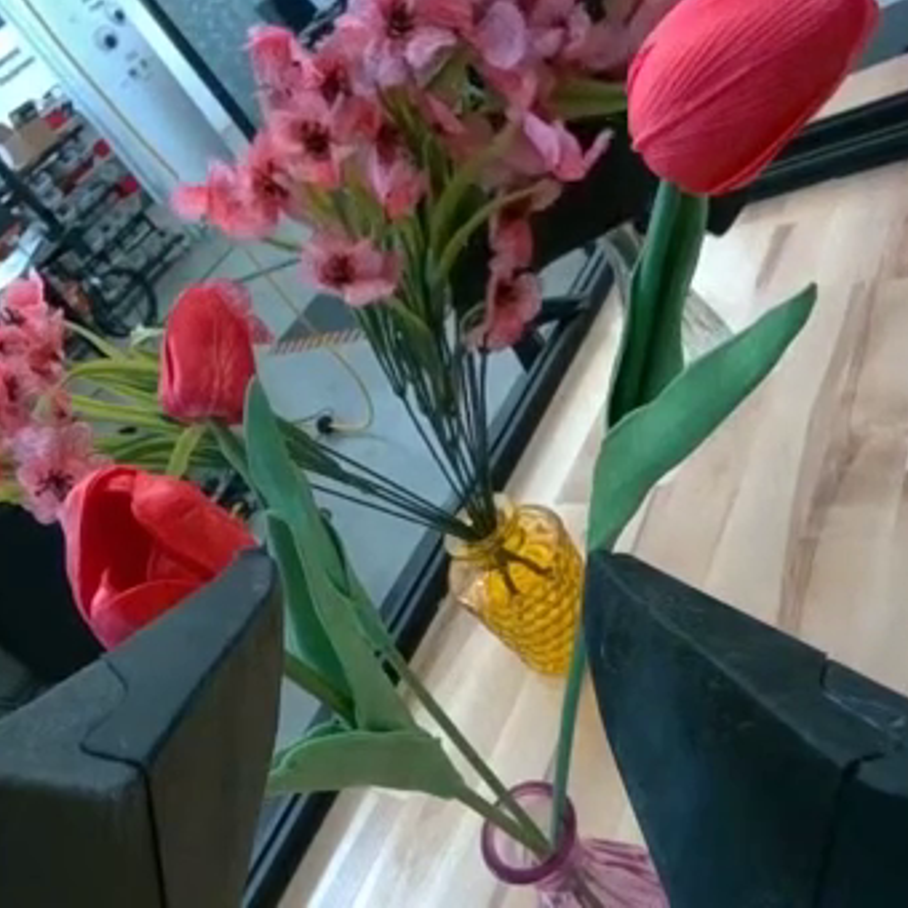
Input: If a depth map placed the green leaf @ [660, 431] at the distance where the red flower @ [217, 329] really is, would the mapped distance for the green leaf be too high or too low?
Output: Too high
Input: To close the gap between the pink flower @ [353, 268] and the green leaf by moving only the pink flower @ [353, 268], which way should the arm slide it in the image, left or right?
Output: Right
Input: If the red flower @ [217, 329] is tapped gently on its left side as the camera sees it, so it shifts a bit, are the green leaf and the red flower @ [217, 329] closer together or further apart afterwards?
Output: Closer together
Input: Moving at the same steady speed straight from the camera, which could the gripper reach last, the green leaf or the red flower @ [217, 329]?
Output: The red flower
